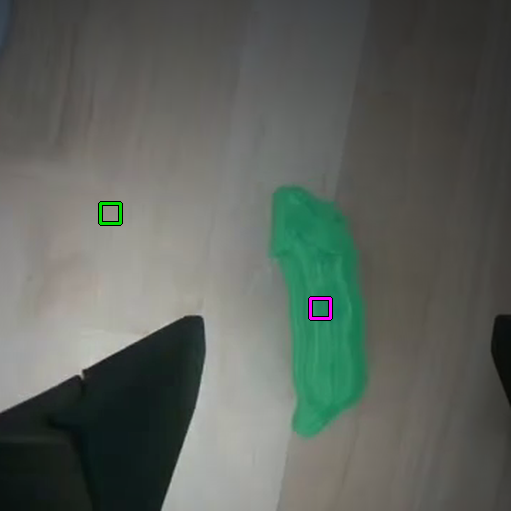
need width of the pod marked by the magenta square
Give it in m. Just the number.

0.029

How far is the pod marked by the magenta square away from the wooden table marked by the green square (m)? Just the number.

0.094

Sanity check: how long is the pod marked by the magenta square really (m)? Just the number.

0.094

